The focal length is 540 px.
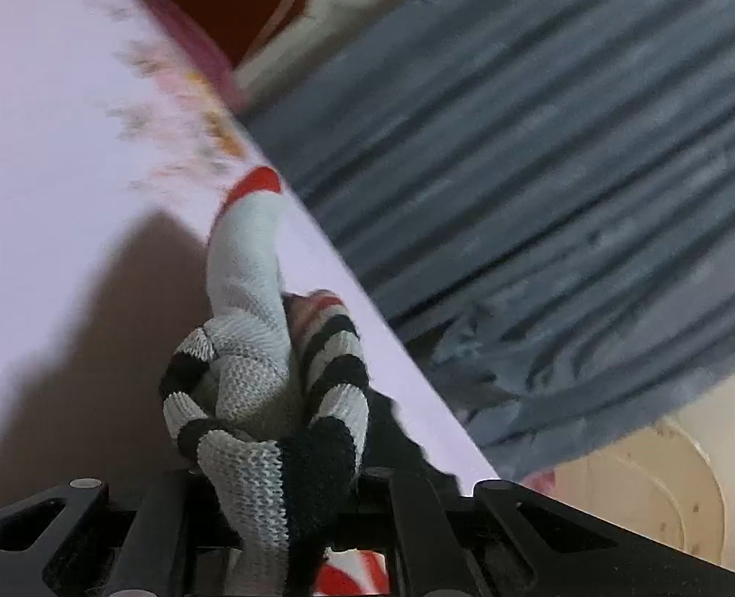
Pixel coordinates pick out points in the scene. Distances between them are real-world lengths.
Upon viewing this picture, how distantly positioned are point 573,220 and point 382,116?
2.005 ft

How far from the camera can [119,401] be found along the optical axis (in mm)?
173

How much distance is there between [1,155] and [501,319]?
59.09 inches

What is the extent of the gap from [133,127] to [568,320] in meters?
1.460

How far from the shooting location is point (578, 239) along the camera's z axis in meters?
1.449

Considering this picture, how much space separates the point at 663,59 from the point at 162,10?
1.447 metres

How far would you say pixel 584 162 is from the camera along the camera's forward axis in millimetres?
1406

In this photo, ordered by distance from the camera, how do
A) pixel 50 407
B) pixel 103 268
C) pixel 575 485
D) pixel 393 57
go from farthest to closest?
pixel 575 485
pixel 393 57
pixel 103 268
pixel 50 407

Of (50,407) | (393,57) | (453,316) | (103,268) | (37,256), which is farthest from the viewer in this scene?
(453,316)

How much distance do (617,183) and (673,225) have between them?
0.740ft

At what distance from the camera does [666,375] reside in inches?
60.54

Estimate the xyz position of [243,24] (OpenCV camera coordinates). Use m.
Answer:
(-0.334, -0.797, 1.385)

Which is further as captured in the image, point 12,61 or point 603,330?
point 603,330

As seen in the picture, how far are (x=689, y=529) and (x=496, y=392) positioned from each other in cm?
128.1

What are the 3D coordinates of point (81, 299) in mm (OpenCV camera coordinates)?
(-106, 0, 182)

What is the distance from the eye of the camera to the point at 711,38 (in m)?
1.226

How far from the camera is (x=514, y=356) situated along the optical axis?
1.550 metres

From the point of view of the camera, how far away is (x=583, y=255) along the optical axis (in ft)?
4.769

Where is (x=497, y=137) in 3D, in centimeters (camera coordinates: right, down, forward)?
(36.7, -44.0, 141.9)

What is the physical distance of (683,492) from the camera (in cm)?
179.0

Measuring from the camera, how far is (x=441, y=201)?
1.492 m

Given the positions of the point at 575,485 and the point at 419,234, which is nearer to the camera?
the point at 419,234
